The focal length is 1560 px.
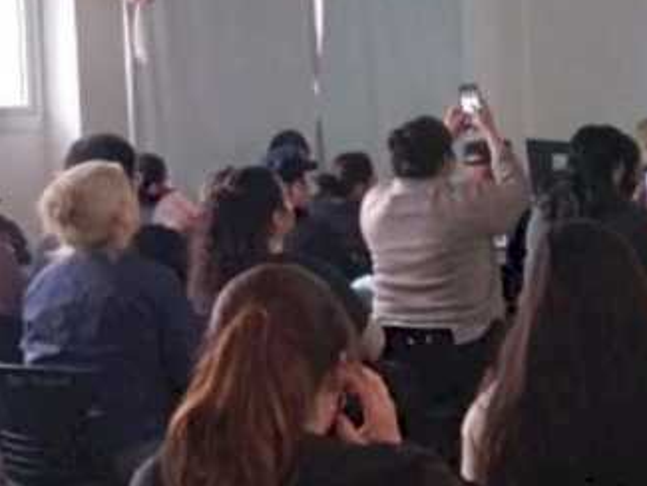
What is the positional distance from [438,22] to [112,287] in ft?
18.3

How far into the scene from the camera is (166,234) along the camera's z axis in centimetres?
494

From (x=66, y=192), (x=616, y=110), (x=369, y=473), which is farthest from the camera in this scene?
(x=616, y=110)

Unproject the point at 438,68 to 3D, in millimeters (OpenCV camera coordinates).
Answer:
(679, -1026, 9205)

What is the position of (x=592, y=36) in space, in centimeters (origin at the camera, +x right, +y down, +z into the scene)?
(163, -125, 951)

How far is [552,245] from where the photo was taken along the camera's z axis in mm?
2415

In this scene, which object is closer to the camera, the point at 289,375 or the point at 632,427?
the point at 289,375

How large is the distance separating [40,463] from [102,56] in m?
3.27

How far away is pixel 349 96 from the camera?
8485 mm

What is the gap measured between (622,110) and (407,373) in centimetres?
529

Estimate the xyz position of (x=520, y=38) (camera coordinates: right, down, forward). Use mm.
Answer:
(1231, -1276, 9786)

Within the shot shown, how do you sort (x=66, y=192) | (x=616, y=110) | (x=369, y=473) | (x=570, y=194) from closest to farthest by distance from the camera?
1. (x=369, y=473)
2. (x=66, y=192)
3. (x=570, y=194)
4. (x=616, y=110)

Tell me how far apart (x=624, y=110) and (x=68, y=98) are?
3.94 meters

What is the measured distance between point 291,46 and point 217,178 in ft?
13.3

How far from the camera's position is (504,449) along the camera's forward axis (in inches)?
95.6

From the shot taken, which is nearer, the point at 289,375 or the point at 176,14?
the point at 289,375

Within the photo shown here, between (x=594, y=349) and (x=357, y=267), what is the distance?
349 cm

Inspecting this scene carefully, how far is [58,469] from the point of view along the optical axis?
12.8ft

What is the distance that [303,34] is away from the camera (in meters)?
8.12

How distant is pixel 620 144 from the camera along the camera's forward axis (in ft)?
16.3

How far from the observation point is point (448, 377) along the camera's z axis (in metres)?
4.66

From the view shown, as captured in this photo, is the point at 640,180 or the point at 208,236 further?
the point at 640,180

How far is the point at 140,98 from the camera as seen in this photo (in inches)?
277
